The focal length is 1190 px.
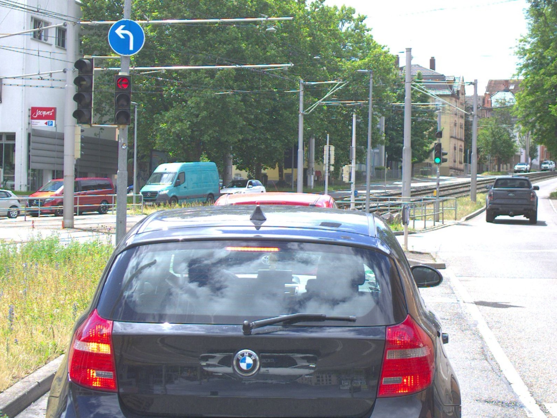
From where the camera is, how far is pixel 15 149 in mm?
69066

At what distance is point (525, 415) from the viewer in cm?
819

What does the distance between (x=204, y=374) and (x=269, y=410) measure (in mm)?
279

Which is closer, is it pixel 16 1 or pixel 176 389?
pixel 176 389

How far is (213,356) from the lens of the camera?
4.36m

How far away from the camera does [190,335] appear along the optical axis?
14.7 feet

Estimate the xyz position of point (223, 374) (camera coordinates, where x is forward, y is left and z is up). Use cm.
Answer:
(436, 20, -60)

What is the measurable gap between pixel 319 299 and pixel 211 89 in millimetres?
67528

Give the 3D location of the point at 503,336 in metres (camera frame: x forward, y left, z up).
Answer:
(12.62, -2.37, -1.34)

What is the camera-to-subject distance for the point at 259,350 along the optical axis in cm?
439

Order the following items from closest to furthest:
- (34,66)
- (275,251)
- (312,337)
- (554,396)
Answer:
(312,337)
(275,251)
(554,396)
(34,66)

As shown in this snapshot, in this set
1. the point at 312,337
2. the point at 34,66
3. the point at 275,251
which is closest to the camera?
the point at 312,337

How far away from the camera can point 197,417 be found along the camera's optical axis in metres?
4.38

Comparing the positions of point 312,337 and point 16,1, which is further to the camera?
point 16,1

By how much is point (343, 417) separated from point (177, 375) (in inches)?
24.8

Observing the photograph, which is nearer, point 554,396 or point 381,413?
point 381,413

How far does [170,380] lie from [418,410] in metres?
0.93

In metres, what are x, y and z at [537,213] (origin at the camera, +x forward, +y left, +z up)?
(46.84, -10.13, -0.16)

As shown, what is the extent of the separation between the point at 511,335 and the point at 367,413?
868 centimetres

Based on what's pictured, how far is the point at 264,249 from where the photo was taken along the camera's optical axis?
4.76 meters

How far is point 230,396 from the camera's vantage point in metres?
4.46

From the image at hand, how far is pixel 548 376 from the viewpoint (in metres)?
9.98

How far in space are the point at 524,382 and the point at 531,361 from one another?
1.33m
